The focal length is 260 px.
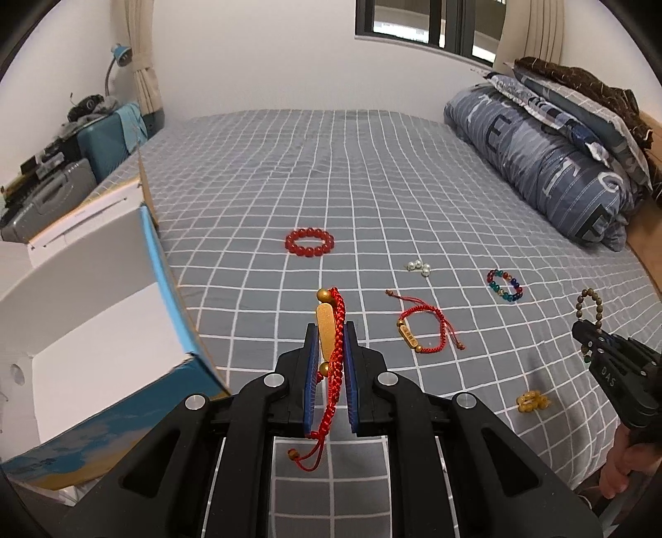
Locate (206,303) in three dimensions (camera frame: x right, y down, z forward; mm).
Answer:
(-153, 40, 292)

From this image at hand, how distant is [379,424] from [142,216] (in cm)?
30.1

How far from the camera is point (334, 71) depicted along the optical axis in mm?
862

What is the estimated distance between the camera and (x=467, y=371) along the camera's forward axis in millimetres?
238

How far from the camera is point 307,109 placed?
3.213 feet

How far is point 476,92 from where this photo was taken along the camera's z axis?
757 millimetres

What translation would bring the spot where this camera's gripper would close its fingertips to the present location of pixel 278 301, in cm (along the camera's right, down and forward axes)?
(-6.1, 0.1, 17.2)

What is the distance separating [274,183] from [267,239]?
22.4 cm

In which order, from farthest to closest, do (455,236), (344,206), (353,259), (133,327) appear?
(344,206), (455,236), (353,259), (133,327)

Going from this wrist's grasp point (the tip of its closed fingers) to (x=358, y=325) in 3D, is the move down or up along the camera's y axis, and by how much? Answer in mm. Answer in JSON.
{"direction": "down", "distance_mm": 26}

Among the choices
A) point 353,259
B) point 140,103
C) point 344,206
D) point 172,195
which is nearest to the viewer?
point 353,259

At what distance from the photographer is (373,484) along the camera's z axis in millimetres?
157

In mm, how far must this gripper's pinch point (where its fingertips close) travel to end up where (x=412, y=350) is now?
167

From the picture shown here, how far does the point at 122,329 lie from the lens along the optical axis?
24.7 cm

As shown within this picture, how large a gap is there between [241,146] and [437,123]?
0.888 metres

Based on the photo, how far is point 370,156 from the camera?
2.369 ft

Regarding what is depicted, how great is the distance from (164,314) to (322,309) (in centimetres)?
25.9

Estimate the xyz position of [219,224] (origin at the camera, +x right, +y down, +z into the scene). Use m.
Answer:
(-0.197, -0.084, 0.424)

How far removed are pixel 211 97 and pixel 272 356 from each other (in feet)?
4.046

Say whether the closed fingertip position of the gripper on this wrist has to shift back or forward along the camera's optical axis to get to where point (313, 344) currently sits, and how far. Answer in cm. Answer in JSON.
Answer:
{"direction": "back", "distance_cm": 3.0}

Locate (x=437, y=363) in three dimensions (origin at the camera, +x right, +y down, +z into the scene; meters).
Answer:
(0.119, 0.100, 0.248)

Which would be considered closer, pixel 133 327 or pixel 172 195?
pixel 133 327

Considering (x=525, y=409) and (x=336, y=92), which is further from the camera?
(x=336, y=92)

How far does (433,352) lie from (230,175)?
2.024 ft

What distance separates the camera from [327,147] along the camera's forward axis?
0.757 metres

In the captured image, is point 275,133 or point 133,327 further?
point 275,133

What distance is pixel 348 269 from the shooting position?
350 millimetres
